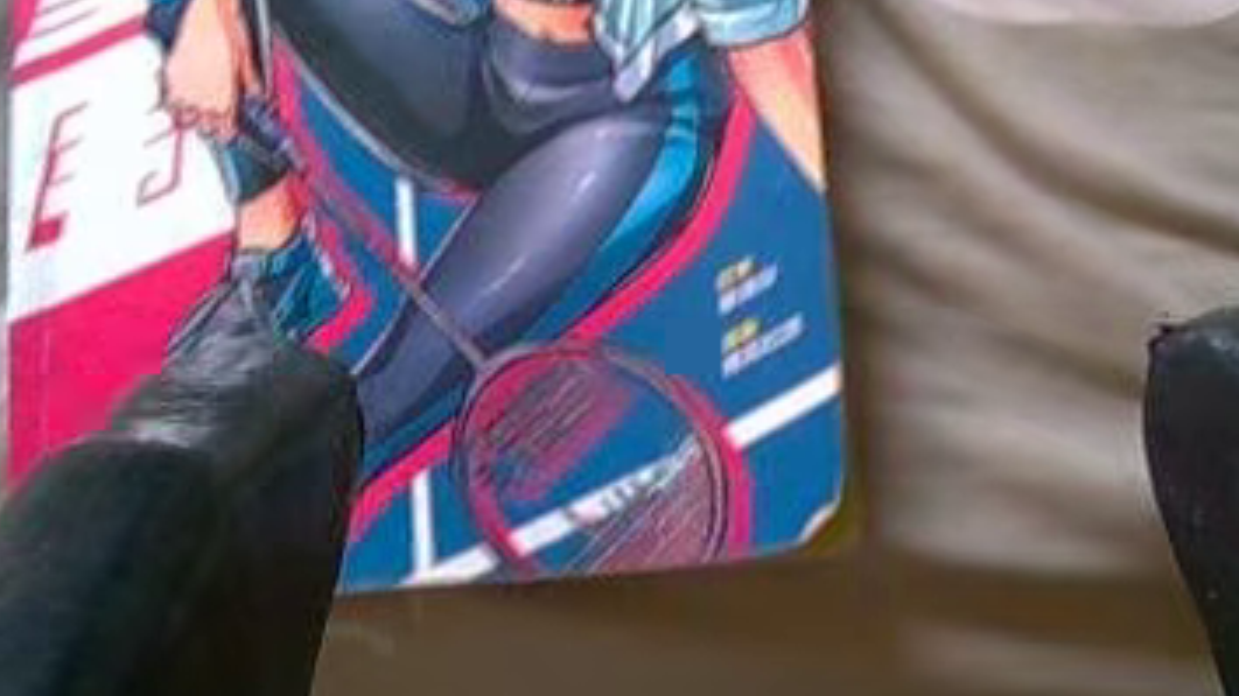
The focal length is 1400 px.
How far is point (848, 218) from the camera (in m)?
0.25
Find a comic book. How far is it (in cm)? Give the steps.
Position in the image: (414, 61)
Opposite edges: (12, 62), (810, 62)
Apparent span = 810 - 12 = 798 px
Real span ~ 14.7 cm
Depth = focal length * real span / apparent span = 1400 * 14.7 / 798 = 25.8 cm
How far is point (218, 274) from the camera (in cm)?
25.0
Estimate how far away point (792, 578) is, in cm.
24.5
